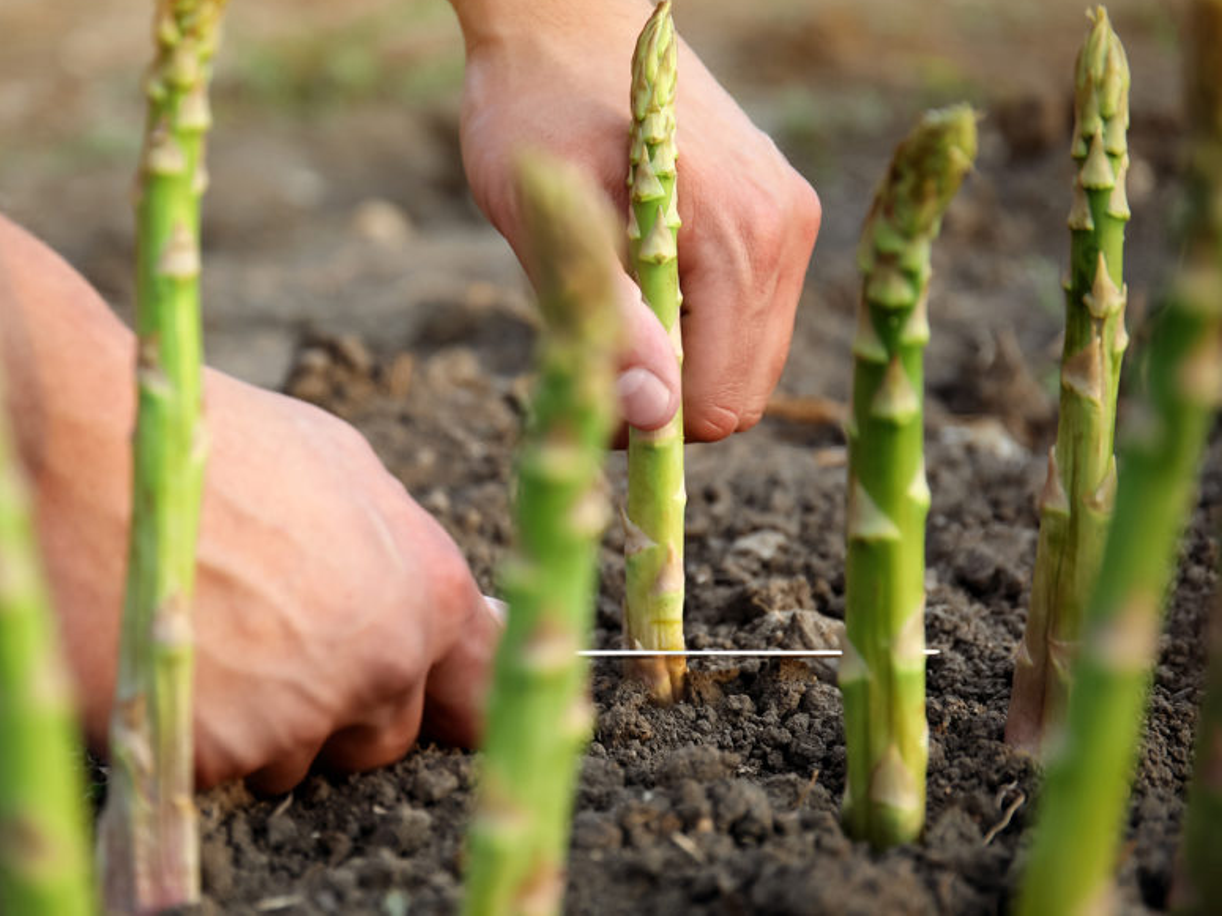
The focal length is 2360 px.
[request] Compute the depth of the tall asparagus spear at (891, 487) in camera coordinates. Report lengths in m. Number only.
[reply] 0.560
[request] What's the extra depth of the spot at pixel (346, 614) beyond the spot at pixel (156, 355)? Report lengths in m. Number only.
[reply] 0.084
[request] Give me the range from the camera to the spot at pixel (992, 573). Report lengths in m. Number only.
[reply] 0.823
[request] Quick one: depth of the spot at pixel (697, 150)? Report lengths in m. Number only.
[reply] 0.771
